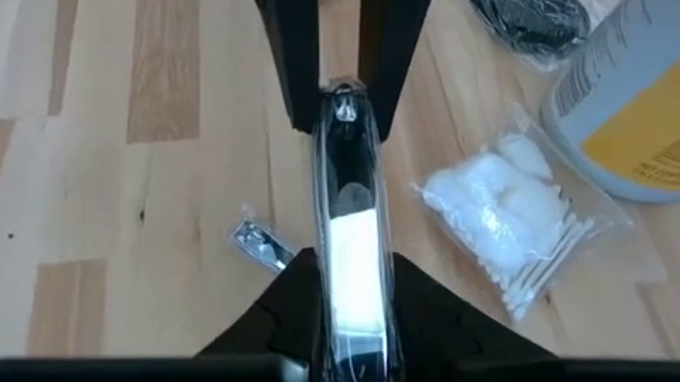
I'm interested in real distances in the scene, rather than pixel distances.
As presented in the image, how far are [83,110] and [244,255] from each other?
0.147m

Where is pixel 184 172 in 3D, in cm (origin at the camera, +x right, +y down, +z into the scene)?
(-9.6, -1.1, 27.4)

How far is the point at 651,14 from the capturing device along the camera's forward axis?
213mm

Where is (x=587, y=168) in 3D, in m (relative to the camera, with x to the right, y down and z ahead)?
(0.148, -0.014, 0.284)

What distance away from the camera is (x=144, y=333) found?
0.234 meters

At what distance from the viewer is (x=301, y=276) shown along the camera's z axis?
0.086 m

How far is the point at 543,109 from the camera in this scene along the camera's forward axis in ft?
1.008

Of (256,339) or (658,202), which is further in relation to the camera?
(658,202)

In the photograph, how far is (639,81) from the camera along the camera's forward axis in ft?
0.748

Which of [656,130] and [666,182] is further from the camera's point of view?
[666,182]

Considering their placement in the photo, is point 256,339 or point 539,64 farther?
point 539,64

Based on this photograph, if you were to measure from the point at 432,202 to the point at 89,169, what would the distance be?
0.676 feet

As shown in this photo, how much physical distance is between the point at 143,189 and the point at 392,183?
15.1 cm

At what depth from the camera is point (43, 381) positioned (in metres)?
0.034

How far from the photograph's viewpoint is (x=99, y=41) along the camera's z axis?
1.015ft

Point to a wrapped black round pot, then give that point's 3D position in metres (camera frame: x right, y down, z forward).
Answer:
(531, 2), at (0.139, -0.138, 0.342)

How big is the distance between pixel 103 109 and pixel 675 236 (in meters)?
0.362

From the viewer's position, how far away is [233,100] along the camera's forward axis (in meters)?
0.298
